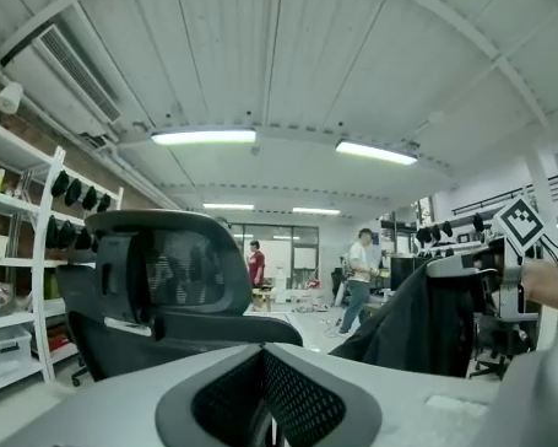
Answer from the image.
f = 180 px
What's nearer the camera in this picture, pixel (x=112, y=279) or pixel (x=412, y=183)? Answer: pixel (x=112, y=279)
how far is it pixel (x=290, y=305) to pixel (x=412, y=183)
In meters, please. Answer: 4.19 m
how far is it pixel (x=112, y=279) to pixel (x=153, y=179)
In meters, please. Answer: 4.57 m
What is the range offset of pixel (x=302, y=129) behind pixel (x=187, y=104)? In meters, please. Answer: 0.58 m
